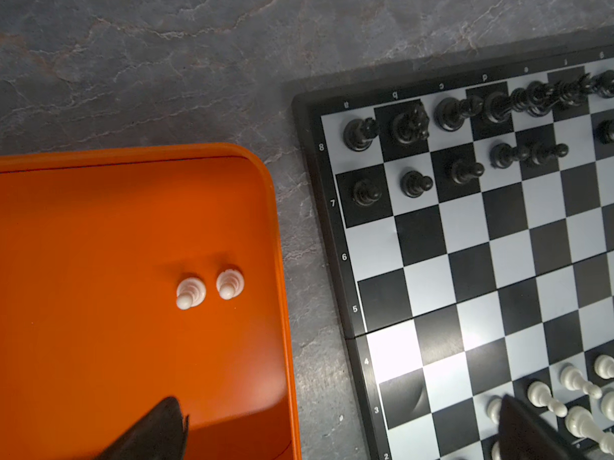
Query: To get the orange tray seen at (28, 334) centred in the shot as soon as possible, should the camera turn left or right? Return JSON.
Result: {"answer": "left"}
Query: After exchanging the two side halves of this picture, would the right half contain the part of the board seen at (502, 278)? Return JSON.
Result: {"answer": "no"}
